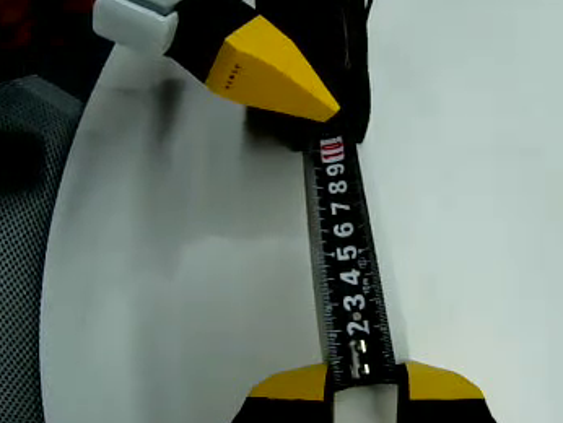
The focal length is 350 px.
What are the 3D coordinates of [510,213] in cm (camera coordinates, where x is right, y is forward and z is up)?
(10.2, 13.1, -0.2)

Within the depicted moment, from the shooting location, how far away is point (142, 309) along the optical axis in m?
0.164

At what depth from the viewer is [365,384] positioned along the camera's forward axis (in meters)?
0.105

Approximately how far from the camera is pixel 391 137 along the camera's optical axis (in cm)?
16.1

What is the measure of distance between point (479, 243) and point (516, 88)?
0.326 ft

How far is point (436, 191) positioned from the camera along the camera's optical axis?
0.145 metres

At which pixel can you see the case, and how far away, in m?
[316, 23], 0.126 m

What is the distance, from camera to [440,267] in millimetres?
132

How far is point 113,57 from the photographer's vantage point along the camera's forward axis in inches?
10.77

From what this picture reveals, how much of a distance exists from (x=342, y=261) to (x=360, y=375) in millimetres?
41

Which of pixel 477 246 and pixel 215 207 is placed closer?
pixel 477 246

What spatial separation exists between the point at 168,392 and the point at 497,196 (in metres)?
0.182

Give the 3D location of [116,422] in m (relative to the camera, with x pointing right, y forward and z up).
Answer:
(-0.095, 0.144, -0.109)

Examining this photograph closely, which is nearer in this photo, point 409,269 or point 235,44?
point 235,44

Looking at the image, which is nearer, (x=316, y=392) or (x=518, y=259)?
(x=316, y=392)

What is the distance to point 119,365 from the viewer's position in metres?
0.156

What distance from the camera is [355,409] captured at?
0.121m

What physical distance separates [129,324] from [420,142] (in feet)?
0.578
